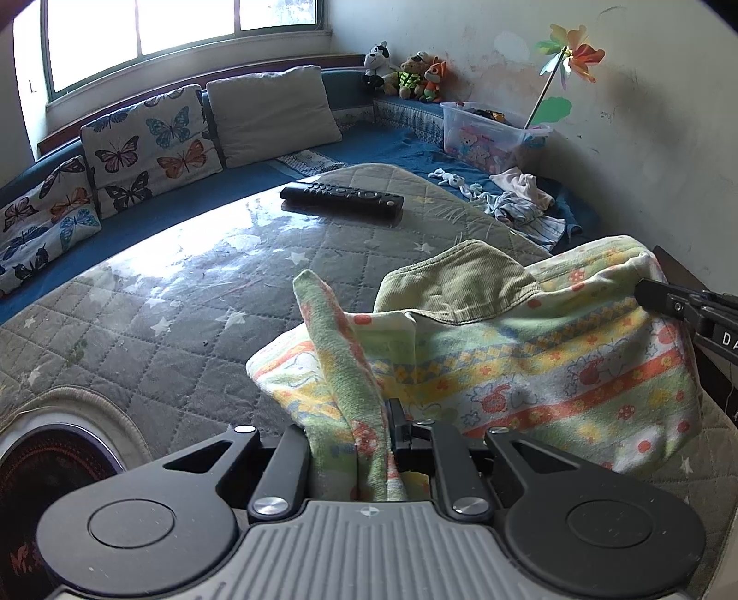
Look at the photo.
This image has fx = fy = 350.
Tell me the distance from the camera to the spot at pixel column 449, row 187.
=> In camera coordinates, the spot at pixel column 449, row 187 has a depth of 1.17 m.
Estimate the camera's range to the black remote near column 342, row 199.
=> The black remote near column 342, row 199 is at a depth of 0.42 m.
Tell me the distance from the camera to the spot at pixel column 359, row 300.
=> The distance from the camera to the spot at pixel column 359, row 300 comes out to 0.31 m.
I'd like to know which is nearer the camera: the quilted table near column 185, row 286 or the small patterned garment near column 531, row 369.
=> Between the quilted table near column 185, row 286 and the small patterned garment near column 531, row 369, the one closer to the camera is the small patterned garment.
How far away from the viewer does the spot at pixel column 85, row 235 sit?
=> Relative to the camera, the spot at pixel column 85, row 235 sits at a depth of 1.00 m.
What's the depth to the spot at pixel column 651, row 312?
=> The spot at pixel column 651, row 312 sits 0.17 m from the camera.
